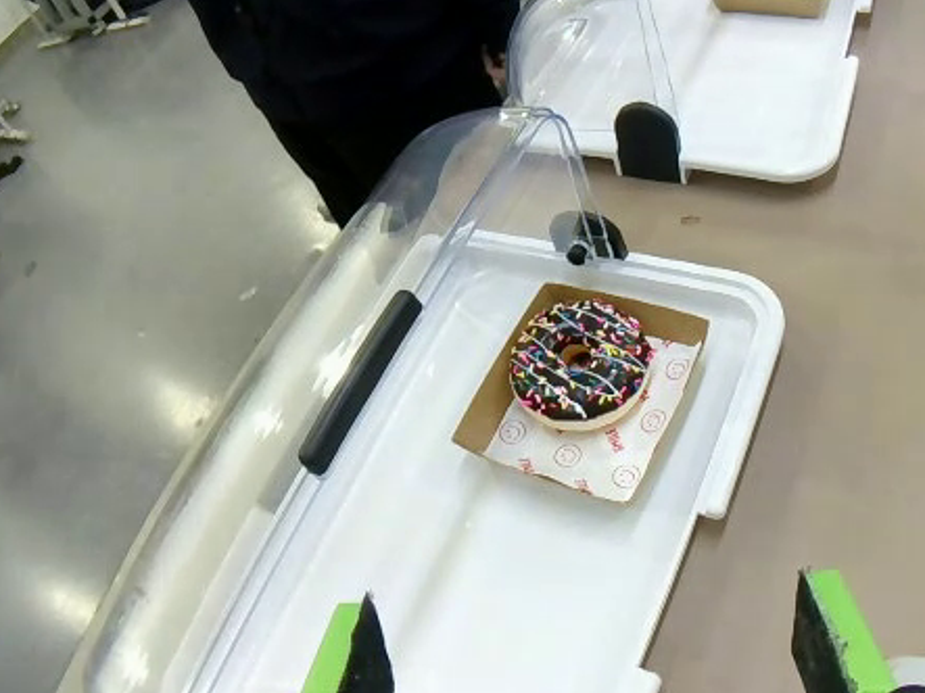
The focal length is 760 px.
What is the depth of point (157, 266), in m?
2.16
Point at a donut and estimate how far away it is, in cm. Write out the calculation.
Position in the image: (583, 351)
Edge pixels: (549, 425), (609, 305)
Apparent size = sqrt((609 - 549)**2 + (425 - 305)**2) = 134 px
True size ~ 9.1 cm
Distance from the camera = focal length * true size / apparent size = 760 * 9.1 / 134 = 51.6 cm
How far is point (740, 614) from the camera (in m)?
0.42
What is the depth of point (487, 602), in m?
0.45
